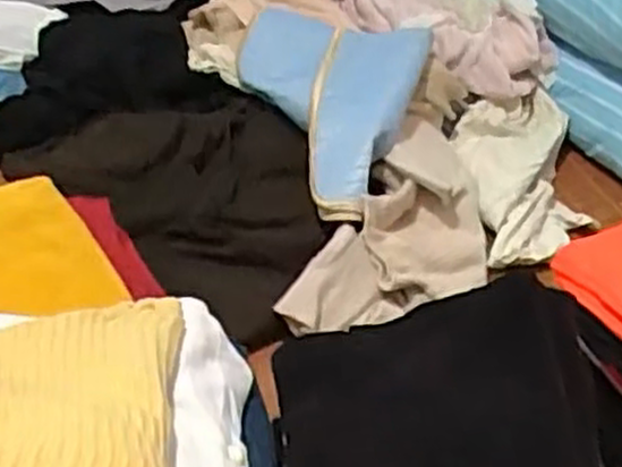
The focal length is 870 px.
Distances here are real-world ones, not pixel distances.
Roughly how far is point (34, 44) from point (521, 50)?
2.809 ft

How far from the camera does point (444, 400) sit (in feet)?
2.055

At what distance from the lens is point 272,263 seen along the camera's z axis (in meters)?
1.197

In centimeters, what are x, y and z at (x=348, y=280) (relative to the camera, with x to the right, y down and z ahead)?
(5.0, 6.0, 113.5)

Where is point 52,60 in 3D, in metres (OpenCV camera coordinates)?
(-0.431, -0.295, 1.559)

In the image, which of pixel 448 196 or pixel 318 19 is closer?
pixel 448 196

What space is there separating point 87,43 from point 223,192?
447 mm

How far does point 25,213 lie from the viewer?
106.3cm

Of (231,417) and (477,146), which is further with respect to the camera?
(477,146)

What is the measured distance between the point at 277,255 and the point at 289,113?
0.243 m

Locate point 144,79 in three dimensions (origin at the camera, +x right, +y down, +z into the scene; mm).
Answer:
(-266, -251, 1473)

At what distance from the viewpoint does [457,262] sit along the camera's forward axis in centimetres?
118.6

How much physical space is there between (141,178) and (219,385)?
72.3cm

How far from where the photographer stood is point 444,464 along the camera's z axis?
63.7 cm

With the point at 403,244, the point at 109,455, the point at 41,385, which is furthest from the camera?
the point at 403,244

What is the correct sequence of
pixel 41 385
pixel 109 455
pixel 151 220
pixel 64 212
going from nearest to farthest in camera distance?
pixel 109 455
pixel 41 385
pixel 64 212
pixel 151 220

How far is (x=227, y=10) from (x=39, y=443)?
1.114 meters

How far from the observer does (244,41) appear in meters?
1.472

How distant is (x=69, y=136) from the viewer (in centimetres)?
141.0

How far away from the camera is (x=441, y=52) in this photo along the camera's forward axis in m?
1.387

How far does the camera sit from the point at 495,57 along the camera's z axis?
4.617 ft

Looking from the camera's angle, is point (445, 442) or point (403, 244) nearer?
point (445, 442)

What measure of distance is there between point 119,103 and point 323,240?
45.3 centimetres
